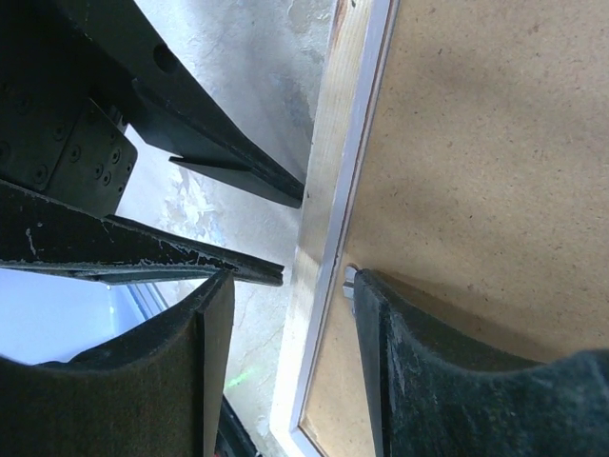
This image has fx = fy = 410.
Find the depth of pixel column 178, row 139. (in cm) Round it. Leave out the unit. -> 16
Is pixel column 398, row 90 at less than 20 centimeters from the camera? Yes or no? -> yes
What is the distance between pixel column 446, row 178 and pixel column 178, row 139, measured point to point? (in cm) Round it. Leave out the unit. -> 10
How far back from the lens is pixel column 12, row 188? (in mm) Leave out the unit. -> 98
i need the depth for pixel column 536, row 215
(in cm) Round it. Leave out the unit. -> 10
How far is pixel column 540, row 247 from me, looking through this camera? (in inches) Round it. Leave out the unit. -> 4
